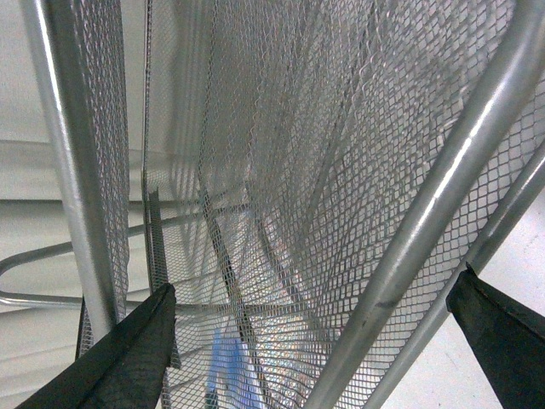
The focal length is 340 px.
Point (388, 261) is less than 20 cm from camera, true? Yes.
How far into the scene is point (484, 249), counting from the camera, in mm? 98 mm.
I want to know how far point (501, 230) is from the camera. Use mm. 94 mm.
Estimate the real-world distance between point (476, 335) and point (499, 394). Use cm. 1.4 cm.
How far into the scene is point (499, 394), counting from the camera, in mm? 84 mm.
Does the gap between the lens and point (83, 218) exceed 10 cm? No.
